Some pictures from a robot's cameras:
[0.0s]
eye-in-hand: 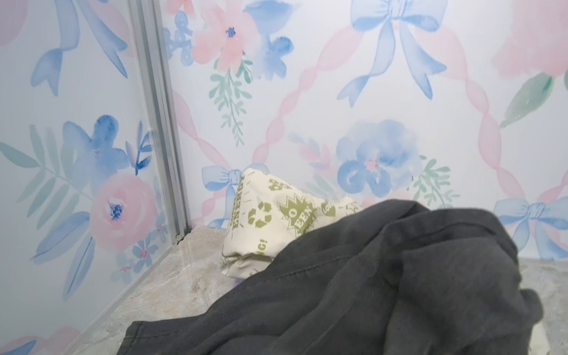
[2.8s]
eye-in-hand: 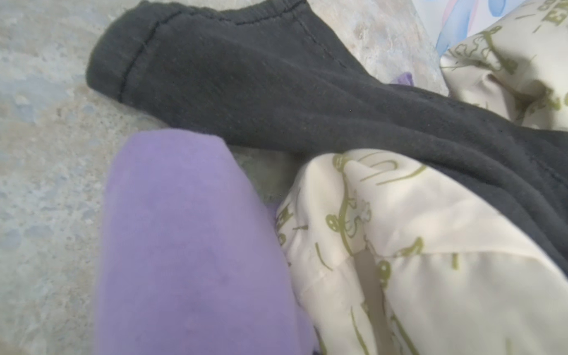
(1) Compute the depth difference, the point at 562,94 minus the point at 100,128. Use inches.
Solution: It's 0.9 in deeper.
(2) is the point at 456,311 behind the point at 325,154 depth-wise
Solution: nope
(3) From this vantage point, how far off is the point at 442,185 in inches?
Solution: It's 3.4 in away.
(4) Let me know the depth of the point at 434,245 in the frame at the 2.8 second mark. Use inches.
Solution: The depth is 2.9 in.
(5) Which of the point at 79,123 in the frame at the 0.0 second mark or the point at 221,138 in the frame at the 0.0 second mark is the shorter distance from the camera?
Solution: The point at 79,123 in the frame at the 0.0 second mark, by the look of it.
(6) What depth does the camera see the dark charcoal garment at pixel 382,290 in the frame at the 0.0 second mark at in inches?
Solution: That's 7.6 in.
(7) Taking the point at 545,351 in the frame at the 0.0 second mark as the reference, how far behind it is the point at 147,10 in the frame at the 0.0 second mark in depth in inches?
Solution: The point at 147,10 in the frame at the 0.0 second mark sits 9.5 in further back.
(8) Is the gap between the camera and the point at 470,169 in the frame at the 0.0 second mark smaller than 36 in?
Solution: yep
